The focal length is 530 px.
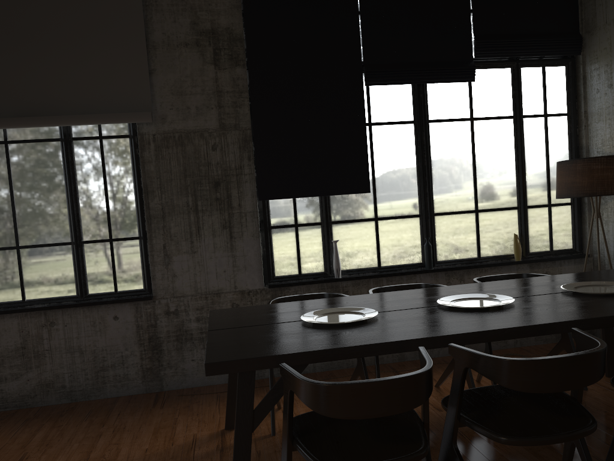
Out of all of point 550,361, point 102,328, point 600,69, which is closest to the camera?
point 550,361

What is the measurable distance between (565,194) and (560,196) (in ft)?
0.29

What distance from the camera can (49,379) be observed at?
17.4 ft

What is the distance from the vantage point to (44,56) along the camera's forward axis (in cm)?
511

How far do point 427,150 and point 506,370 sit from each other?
380 cm

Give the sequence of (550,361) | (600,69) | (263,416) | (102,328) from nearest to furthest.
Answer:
(550,361) → (263,416) → (102,328) → (600,69)

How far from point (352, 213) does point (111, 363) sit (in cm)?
296

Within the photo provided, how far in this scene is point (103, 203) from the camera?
540 cm

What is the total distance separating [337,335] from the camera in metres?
3.14

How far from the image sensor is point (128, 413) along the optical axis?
4936mm

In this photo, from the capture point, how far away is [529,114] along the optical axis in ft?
20.0

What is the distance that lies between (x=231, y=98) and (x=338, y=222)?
1724mm

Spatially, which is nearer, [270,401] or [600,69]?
[270,401]

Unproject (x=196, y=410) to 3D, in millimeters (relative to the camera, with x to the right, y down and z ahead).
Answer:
(-1016, 1492, 4880)

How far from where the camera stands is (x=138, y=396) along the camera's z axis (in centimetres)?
539

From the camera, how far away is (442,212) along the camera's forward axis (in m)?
6.00

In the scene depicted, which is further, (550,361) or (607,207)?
(607,207)

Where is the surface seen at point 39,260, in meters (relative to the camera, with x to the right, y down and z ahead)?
(-2.68, 0.13, 5.33)

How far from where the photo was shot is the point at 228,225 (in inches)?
217

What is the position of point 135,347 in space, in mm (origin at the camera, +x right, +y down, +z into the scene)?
(-1749, 1023, 5431)

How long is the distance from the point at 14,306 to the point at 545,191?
19.3ft

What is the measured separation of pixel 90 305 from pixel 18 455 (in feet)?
5.03
